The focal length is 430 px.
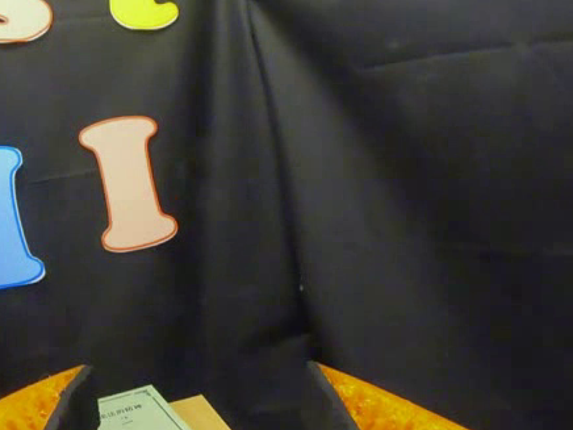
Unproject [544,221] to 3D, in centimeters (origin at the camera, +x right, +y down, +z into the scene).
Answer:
(38.8, 1.5, 54.0)

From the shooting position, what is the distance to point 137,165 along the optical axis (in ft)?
2.72

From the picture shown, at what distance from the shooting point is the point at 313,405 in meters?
0.14

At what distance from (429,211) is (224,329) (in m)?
0.55

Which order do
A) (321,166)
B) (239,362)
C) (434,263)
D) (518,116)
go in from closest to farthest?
(518,116)
(434,263)
(321,166)
(239,362)

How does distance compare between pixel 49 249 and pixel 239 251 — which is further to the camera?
pixel 239 251

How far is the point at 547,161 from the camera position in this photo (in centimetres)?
53.0

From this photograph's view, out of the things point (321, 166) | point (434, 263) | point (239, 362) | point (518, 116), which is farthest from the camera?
point (239, 362)

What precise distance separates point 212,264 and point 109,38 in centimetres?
62.5

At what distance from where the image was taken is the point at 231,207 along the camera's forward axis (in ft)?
2.94

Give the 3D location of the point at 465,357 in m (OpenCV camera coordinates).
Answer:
(0.310, 0.264, 0.623)

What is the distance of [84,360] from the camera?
2.476ft

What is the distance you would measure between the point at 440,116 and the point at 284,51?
0.37 m

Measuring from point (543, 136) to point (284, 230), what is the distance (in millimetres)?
541

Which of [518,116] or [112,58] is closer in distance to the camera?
[518,116]

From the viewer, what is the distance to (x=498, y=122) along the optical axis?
0.57 meters

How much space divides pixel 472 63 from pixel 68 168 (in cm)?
77.1

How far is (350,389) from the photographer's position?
0.13 m

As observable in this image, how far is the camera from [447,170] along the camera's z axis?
63.1 cm

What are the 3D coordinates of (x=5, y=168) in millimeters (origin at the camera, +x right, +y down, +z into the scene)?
(-525, -97, 660)

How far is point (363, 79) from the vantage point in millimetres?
708

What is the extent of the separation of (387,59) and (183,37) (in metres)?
0.50
